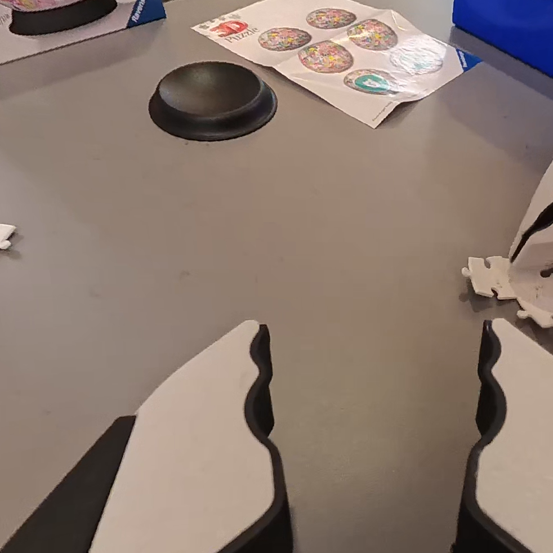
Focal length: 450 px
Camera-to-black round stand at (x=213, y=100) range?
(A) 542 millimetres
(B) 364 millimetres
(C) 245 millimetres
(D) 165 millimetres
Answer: B
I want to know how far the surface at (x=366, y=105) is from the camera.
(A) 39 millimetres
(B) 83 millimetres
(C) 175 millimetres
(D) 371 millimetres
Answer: D
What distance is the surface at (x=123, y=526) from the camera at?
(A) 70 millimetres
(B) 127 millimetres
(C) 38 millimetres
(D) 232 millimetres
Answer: A
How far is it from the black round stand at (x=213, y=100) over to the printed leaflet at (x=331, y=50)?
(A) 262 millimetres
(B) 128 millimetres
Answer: B
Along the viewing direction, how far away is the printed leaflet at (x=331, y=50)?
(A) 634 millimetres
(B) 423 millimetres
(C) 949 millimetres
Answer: B
